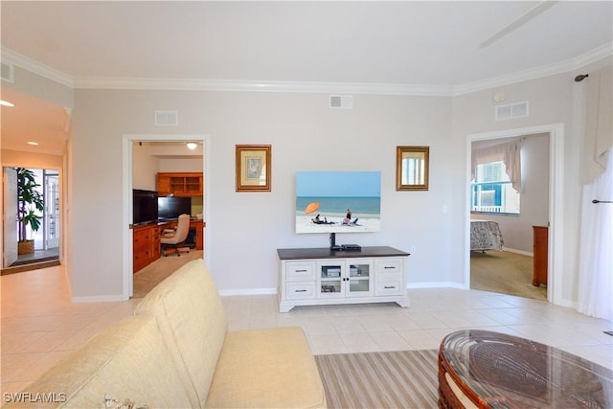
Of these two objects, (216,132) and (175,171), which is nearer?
(216,132)

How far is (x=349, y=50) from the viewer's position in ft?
9.33

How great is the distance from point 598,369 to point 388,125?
3100mm

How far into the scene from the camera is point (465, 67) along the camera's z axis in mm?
3268

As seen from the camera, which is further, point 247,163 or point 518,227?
point 518,227

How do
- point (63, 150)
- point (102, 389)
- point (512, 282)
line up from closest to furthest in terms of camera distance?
point (102, 389) < point (512, 282) < point (63, 150)

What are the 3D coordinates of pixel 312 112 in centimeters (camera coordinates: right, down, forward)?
(8, -124, 371)

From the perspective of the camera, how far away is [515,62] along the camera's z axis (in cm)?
317

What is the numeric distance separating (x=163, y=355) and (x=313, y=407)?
653mm

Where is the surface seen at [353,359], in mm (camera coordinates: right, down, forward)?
(378, 1238, 2195)

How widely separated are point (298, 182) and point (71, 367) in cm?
293

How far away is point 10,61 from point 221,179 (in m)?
2.38

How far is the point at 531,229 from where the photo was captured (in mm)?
6148

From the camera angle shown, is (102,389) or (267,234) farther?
(267,234)

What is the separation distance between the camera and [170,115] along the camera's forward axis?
3.55 meters

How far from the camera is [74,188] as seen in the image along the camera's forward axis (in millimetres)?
3439

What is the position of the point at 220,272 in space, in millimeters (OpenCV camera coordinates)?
(-1130, 896, 3627)

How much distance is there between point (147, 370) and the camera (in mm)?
836

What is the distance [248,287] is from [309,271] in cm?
99

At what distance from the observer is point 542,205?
5945 mm

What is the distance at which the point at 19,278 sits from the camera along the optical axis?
4691mm

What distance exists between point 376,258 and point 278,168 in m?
1.70

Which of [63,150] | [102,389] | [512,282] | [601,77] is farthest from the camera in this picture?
[63,150]
